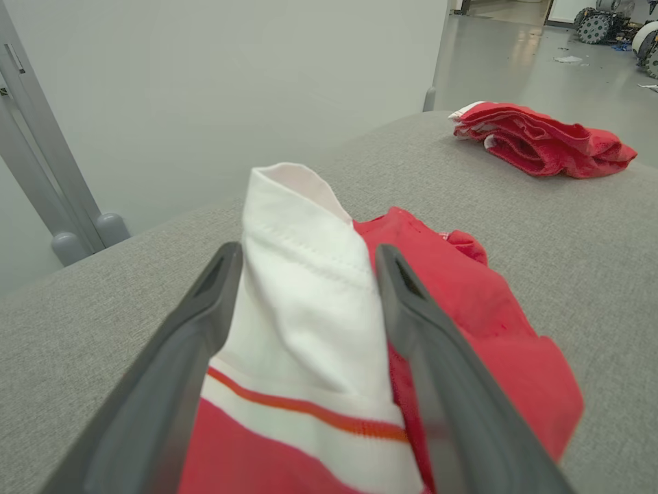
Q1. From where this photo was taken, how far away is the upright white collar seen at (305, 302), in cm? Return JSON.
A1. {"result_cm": 10.1}

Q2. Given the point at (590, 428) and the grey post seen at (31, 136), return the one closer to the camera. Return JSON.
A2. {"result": "point at (590, 428)"}

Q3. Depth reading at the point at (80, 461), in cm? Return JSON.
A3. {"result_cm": 4.7}

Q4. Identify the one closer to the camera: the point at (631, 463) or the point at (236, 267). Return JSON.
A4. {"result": "point at (236, 267)"}

